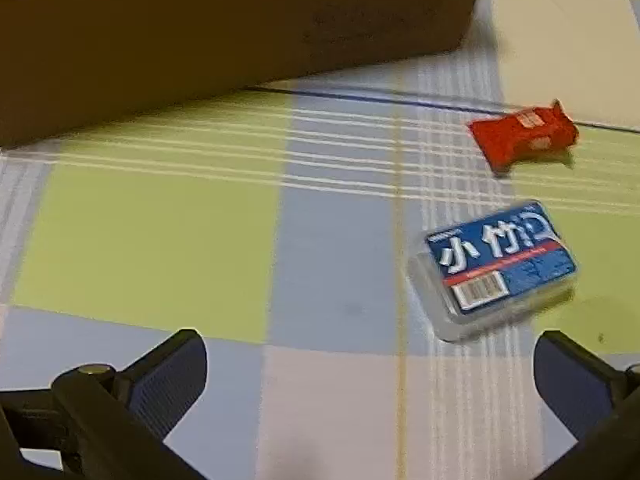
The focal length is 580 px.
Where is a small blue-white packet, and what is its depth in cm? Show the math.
Pixel: (478, 274)
Endpoints: (472, 219), (511, 317)
Apparent span = √((511 - 472)² + (317 - 219)²) = 105 px
Actual span ≈ 5.7 cm
Depth = focal length × actual span / apparent span = 580 × 5.7 / 105 = 31.5 cm
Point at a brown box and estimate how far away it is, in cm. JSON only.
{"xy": [53, 44], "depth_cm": 28.0}
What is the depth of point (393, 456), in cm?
26.8
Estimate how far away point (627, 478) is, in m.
0.067
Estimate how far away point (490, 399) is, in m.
0.290
